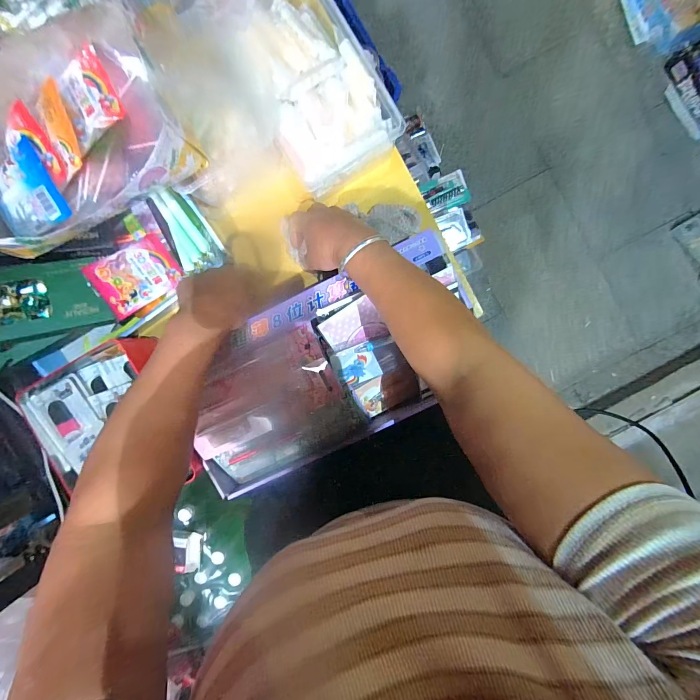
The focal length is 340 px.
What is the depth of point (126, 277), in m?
0.444
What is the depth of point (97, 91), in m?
0.329
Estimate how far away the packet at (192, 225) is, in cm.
44.2
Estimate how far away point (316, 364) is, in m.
0.400
